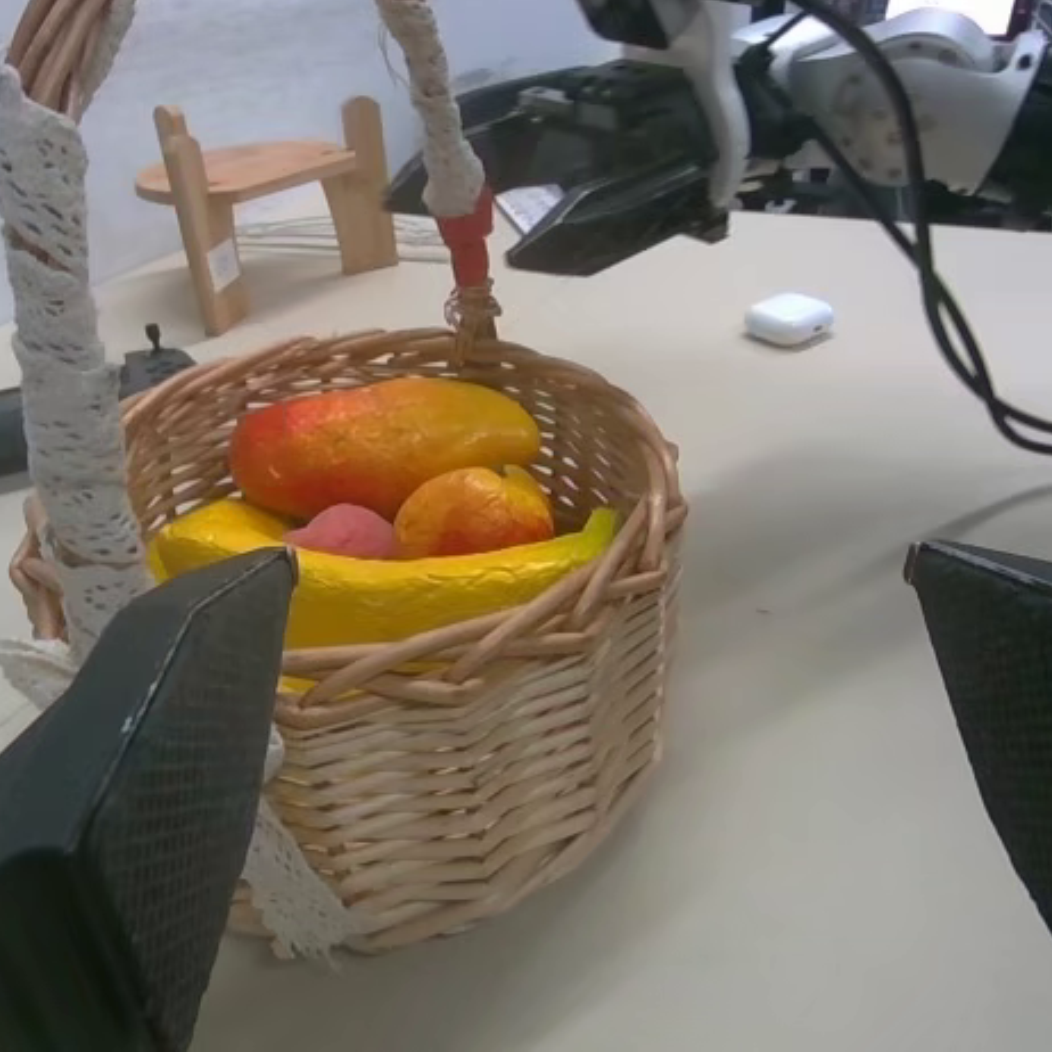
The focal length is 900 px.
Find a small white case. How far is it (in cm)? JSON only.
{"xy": [791, 315], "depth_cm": 56.5}
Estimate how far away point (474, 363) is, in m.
0.34
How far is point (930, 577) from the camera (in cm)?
10.0
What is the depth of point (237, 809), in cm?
8.3
